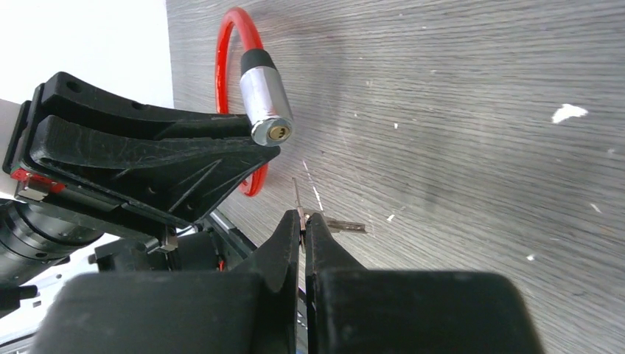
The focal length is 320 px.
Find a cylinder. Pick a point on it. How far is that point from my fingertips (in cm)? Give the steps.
Where the fingertips would meet: pixel (302, 219), depth ≈ 14.9 cm
Cylinder: pixel (267, 108), depth ≈ 16.5 cm
Ahead = object depth − fingertip depth = 16.5 − 14.9 = 1.6 cm
Right of the fingertips ≈ -1.8 cm
Down from the fingertips ≈ -5.5 cm
Straight-line distance = √(ahead² + right² + down²) = √(1.6² + (-1.8)² + (-5.5)²) = 6.0 cm
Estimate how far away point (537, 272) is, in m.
0.138
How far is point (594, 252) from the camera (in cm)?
12.2
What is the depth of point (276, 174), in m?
0.312
